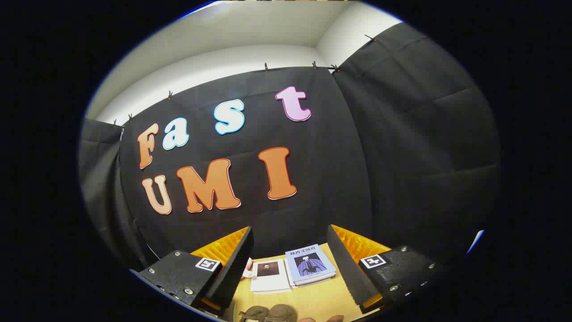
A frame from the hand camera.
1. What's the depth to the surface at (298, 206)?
About 79.4 cm.
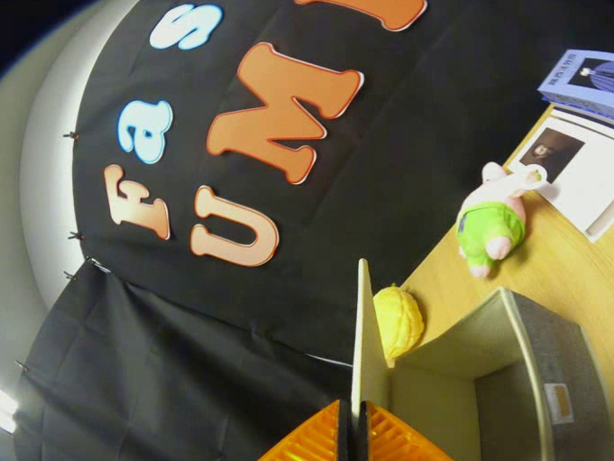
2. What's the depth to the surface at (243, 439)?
About 78.4 cm.
